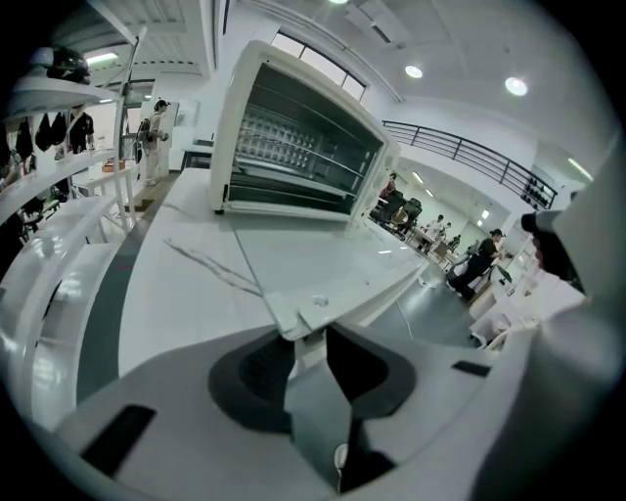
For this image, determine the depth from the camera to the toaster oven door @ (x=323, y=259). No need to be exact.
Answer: 23 centimetres
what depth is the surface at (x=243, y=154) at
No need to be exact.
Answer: 36 centimetres
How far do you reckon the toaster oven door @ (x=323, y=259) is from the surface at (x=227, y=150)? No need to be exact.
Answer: 22 centimetres
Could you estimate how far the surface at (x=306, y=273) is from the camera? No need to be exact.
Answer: 19 centimetres
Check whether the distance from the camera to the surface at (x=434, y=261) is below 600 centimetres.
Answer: yes
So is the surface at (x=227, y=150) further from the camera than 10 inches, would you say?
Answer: no
